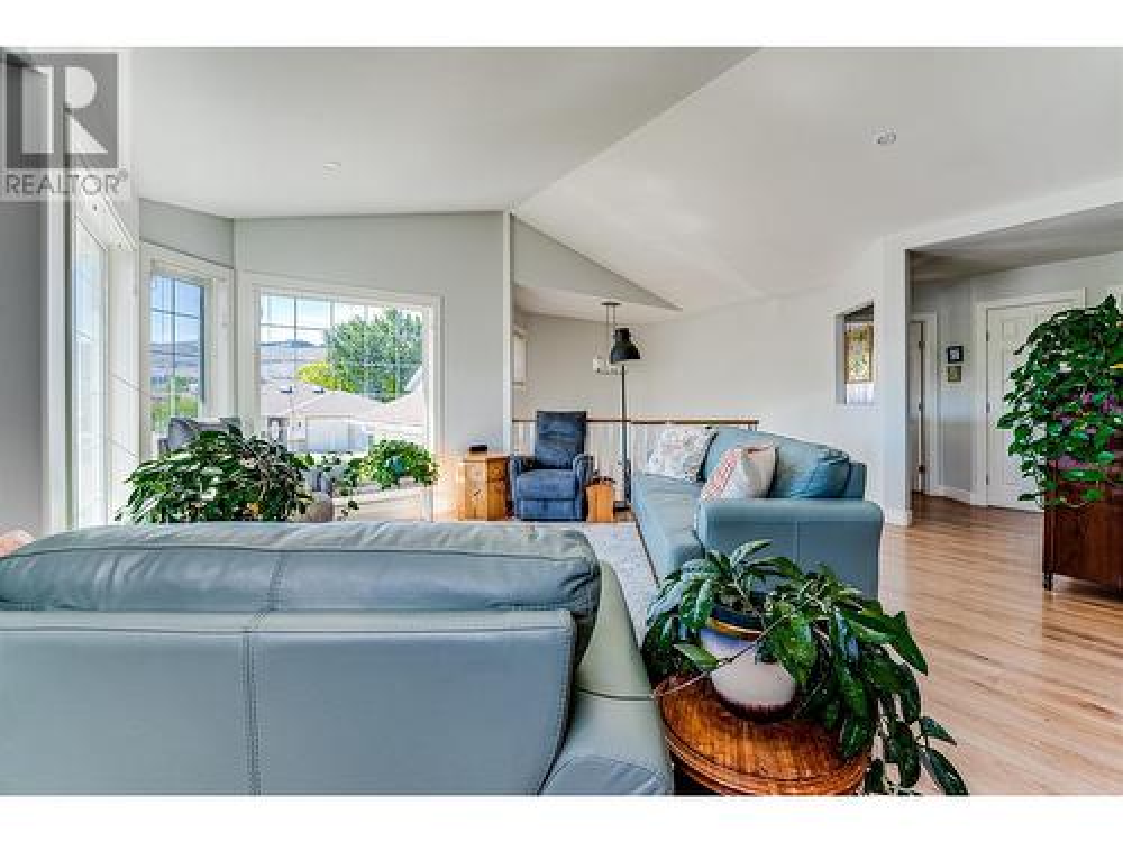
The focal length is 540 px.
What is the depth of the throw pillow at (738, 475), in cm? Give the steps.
Endpoints: (707, 478), (773, 477)
True span ≈ 31.6 cm
Span in pixels = √((773 − 707)² + (478 − 477)²) = 66 px
Depth = focal length × true span / span in pixels = 540 × 31.6 / 66 = 258.5 cm
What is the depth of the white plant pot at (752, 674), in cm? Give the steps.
Endpoints: (709, 619), (784, 711)
True span ≈ 19.0 cm
Span in pixels = √((784 − 709)² + (711 − 619)²) = 119 px
Depth = focal length × true span / span in pixels = 540 × 19.0 / 119 = 86.2 cm
